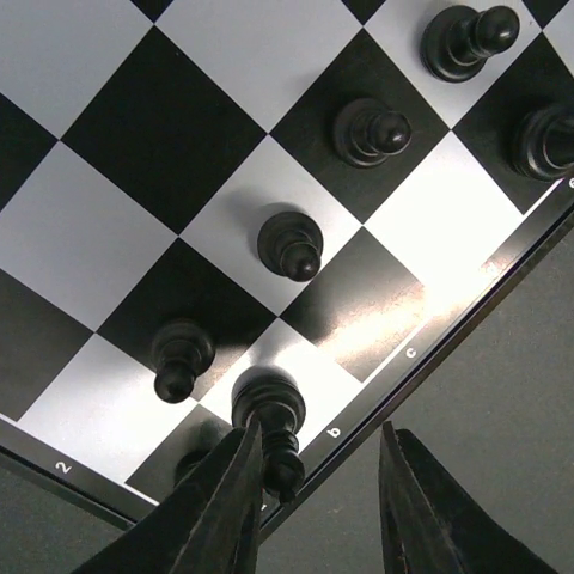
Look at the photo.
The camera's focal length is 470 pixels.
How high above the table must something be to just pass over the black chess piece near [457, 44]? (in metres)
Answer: 0.039 m
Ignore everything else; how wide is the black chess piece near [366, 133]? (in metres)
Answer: 0.014 m
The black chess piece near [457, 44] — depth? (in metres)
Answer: 0.098 m
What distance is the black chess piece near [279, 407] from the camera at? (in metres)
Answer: 0.119 m
